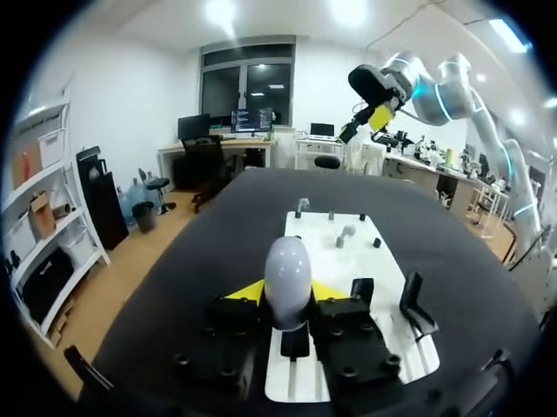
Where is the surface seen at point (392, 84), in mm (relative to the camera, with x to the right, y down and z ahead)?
(206, -249, 245)

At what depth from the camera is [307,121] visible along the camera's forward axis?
99.03 inches

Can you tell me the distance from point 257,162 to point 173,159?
1491mm

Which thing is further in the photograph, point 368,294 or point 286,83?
point 286,83

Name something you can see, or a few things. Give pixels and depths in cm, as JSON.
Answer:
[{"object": "case", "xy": [289, 279], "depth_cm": 7.8}]

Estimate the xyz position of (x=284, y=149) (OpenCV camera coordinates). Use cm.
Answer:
(-3.9, -93.2, 260.8)

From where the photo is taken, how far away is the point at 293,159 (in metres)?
2.648

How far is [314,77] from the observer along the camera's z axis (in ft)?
7.133

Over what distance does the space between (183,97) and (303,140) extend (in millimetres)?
2154

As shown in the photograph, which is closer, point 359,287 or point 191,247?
point 359,287

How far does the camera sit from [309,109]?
242.6 centimetres

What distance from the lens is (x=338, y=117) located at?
2.415 metres

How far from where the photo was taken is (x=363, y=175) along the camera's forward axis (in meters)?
0.642

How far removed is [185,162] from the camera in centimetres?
252.7

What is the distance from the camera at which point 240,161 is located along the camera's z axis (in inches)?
88.22

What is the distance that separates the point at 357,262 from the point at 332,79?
9.468 feet

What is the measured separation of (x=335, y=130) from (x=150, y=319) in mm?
2887
